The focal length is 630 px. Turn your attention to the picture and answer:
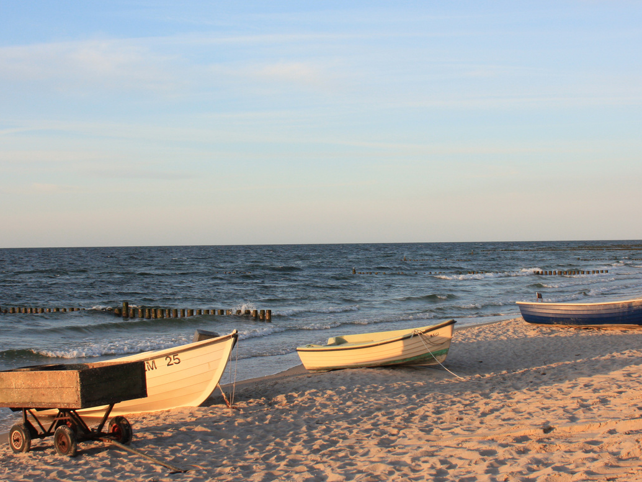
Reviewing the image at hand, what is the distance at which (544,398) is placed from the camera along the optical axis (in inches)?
404

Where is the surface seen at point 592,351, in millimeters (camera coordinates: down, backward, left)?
(2610, -14798, -6426)

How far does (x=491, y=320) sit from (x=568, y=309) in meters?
5.99

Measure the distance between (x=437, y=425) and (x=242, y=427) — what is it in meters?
2.90

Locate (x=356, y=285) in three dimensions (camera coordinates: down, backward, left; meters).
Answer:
(3.27, -46.09, -2.64)

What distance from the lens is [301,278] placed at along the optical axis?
177 feet

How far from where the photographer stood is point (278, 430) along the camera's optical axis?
9.28 metres

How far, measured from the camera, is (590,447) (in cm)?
702

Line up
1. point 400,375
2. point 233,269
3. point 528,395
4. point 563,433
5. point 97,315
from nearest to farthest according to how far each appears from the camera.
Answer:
point 563,433 < point 528,395 < point 400,375 < point 97,315 < point 233,269

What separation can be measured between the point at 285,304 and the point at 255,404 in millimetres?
23446

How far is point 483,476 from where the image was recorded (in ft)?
20.9

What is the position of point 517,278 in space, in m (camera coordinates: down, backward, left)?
(3.02, -50.00, -15.62)

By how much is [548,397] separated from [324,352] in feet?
16.0

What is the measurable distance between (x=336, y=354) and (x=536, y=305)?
8.54m

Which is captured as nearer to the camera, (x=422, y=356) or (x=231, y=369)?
(x=422, y=356)

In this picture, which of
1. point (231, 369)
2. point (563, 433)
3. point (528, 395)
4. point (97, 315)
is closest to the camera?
point (563, 433)

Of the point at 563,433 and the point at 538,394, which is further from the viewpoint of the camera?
the point at 538,394

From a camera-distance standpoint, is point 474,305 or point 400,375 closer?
point 400,375

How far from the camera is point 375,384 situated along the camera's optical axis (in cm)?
1223

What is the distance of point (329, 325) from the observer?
24998mm

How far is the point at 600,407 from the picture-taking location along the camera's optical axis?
9.10 metres

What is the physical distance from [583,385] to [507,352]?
4.65 meters

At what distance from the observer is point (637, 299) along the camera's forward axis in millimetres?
17747
